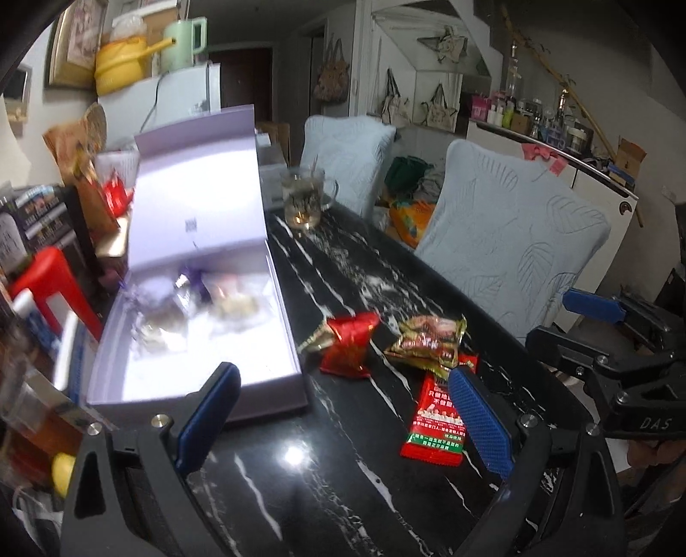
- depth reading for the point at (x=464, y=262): 0.58 meters.
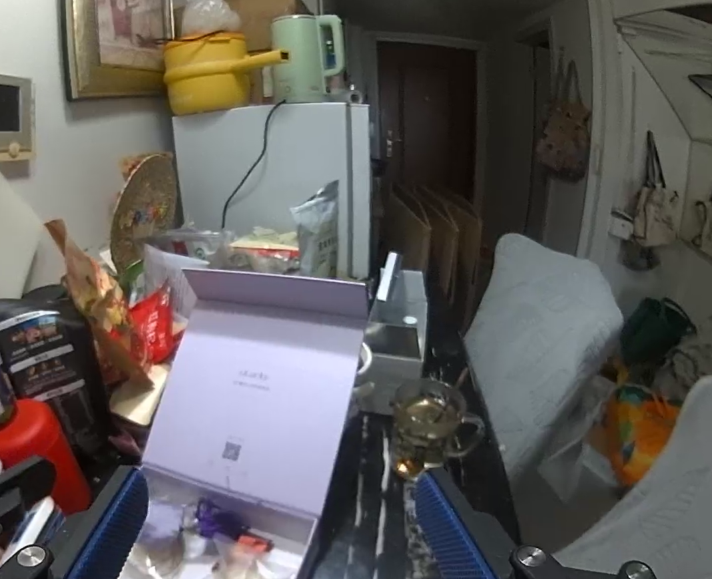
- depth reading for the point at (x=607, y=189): 1.60 meters.
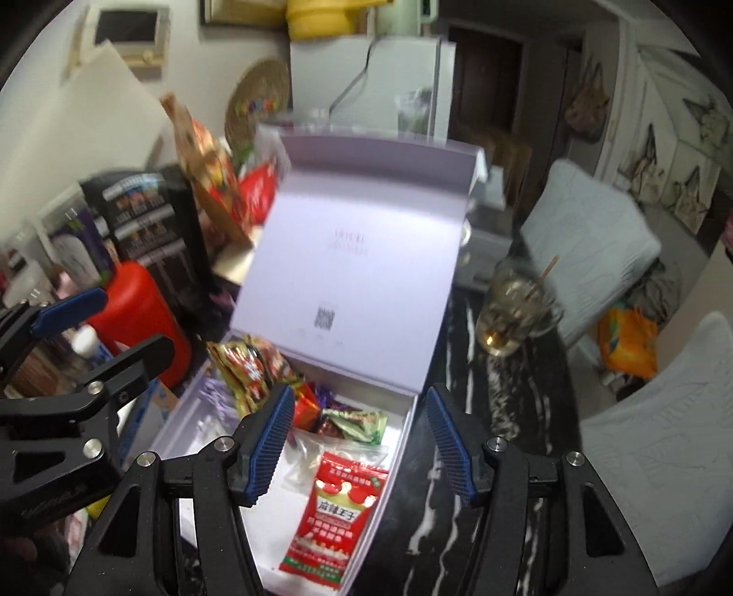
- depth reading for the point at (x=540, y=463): 0.07 meters.
